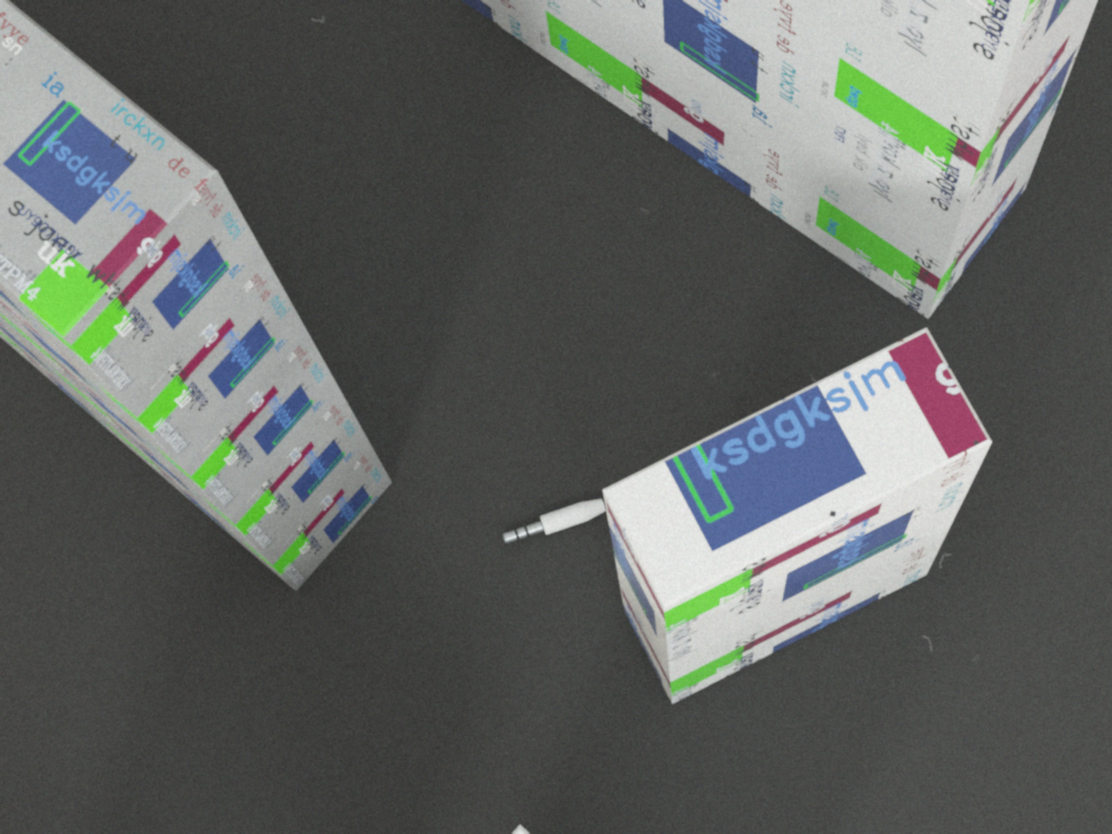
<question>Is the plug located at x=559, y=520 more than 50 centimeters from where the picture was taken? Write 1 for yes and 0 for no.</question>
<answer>1</answer>
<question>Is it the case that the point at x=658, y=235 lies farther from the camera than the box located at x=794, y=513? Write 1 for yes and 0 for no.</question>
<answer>1</answer>
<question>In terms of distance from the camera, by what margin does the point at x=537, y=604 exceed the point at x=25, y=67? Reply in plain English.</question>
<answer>The point at x=537, y=604 is 26.6 centimeters farther back.</answer>
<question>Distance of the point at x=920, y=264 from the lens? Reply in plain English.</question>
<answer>The depth is 75.6 centimeters.</answer>
